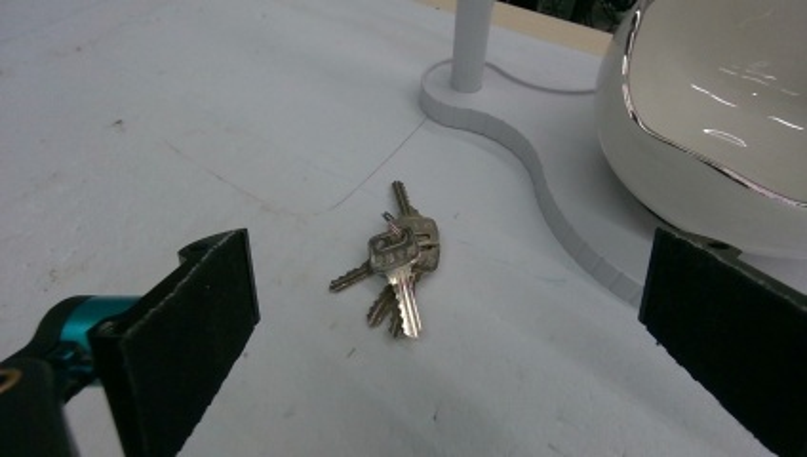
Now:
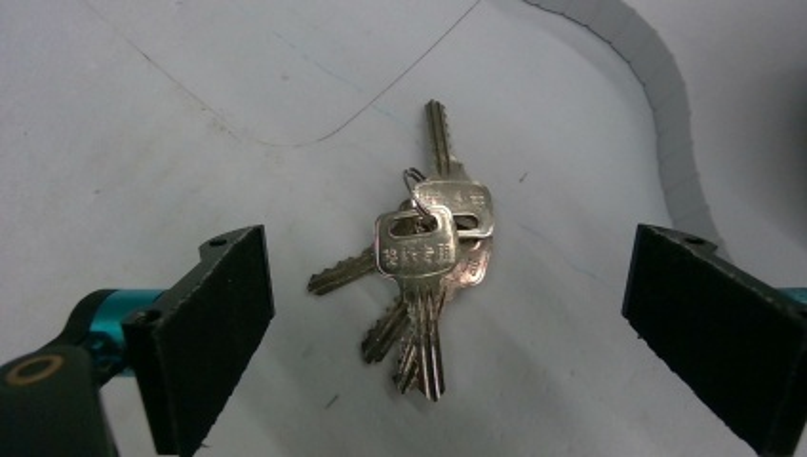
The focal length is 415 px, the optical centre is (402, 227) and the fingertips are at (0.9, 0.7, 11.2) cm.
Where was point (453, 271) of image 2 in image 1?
[419, 262]
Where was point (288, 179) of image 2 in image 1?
[311, 232]
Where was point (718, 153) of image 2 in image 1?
[562, 184]
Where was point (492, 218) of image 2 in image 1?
[438, 233]
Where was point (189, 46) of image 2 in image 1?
[245, 169]
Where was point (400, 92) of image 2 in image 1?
[375, 179]
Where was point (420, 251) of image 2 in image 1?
[396, 253]
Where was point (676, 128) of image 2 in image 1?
[539, 176]
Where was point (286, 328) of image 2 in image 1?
[317, 313]
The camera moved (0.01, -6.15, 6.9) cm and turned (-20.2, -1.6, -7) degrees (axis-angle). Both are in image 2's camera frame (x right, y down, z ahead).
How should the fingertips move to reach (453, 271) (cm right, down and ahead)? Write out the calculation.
Same point in image 1: (419, 262)
Lens distortion: small
With the camera's turn undone = (419, 262) rotated by (20.2, 1.6, 7) degrees = (436, 116)
Disparity in y = 116 − 271 = -155 px
Pixels from centre = 116 − 227 = -111 px
Depth = (focal length × move down − pixels from centre × move ahead) / disparity = (415 × (-6.15) − (-111) × 6.9) / (-155) = (-2552.25 − (-765.9)) / (-155) = -1786.35 / (-155) = 11.5 cm
Right of the camera = (x − centre x) × depth / focal length = (453 − 402) × 11.5 / 415 = 1.4 cm
Down from the camera = (y − centre y) × depth / focal length = (271 − 227) × 11.5 / 415 = 1.2 cm
From the fingertips = (right, down, depth) − fingertips = (1.4, 1.2, 11.5) − (0.9, 0.7, 11.2) = (0.5, 0.5, 0.3) cm
Is that point where the fingertips would close? yes
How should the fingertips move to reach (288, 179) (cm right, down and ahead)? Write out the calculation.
Same point in image 1: (311, 232)
Lens distortion: small
With the camera's turn undone = (311, 232) rotated by (20.2, 1.6, 7) degrees = (327, 69)
Disparity in y = 69 − 179 = -110 px
Pixels from centre = 69 − 227 = -158 px
Depth = (focal length × move down − pixels from centre × move ahead) / disparity = (415 × (-6.15) − (-158) × 6.9) / (-110) = (-2552.25 − (-1090.2)) / (-110) = -1462.05 / (-110) = 13.3 cm
Right of the camera = (x − centre x) × depth / focal length = (288 − 402) × 13.3 / 415 = -3.7 cm
Down from the camera = (y − centre y) × depth / focal length = (179 − 227) × 13.3 / 415 = -1.5 cm
From the fingertips = (right, down, depth) − fingertips = (-3.7, -1.5, 13.3) − (0.9, 0.7, 11.2) = (-4.6, -2.2, 2.1) cm
Is that point where the fingertips would close? no
